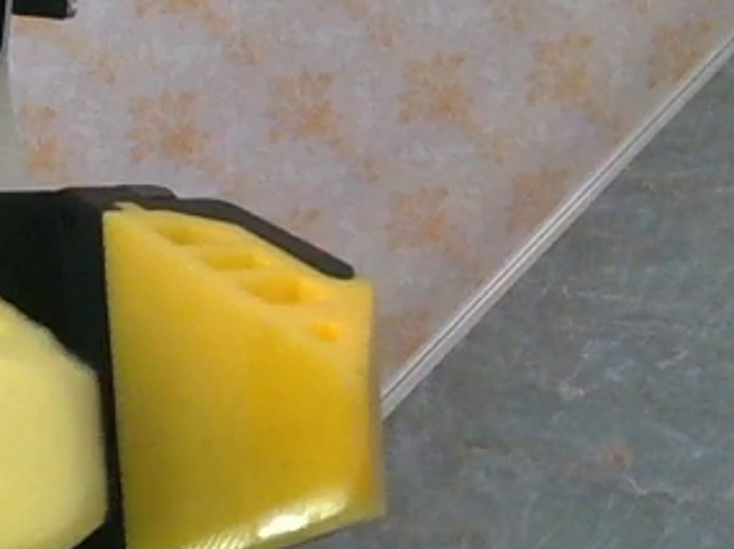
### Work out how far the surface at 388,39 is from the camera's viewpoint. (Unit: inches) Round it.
Looks like 28 inches.

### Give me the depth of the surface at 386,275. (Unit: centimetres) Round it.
Looks like 76 centimetres.

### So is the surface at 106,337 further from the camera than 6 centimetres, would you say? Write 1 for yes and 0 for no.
1

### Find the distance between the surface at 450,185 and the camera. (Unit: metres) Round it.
Its depth is about 0.75 metres.

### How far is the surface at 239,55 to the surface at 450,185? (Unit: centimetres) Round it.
18 centimetres

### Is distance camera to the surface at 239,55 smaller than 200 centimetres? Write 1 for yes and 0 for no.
1

